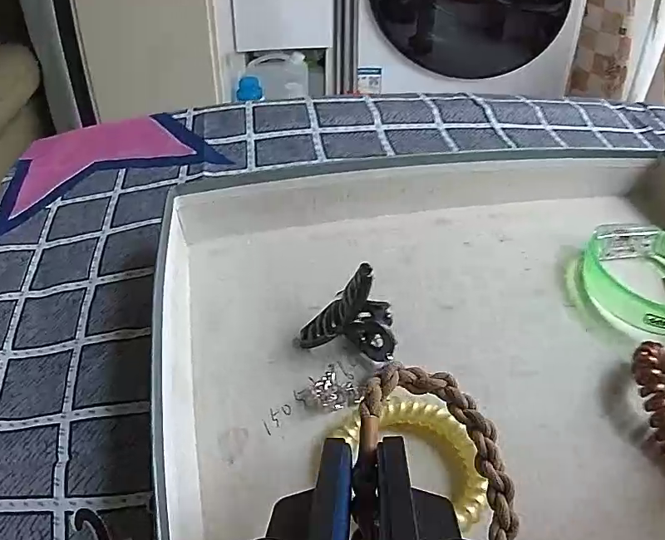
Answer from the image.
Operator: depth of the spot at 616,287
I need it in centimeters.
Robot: About 20.4 cm.
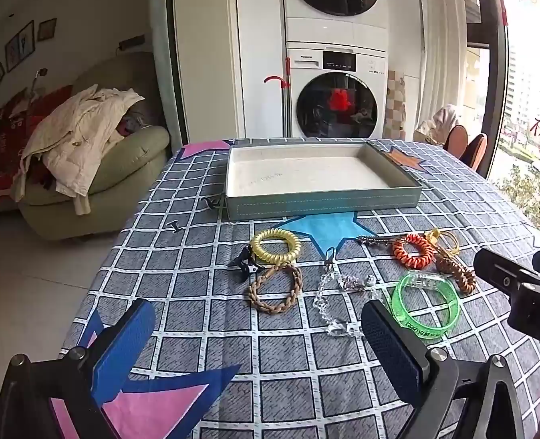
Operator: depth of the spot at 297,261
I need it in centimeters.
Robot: About 26.0 cm.
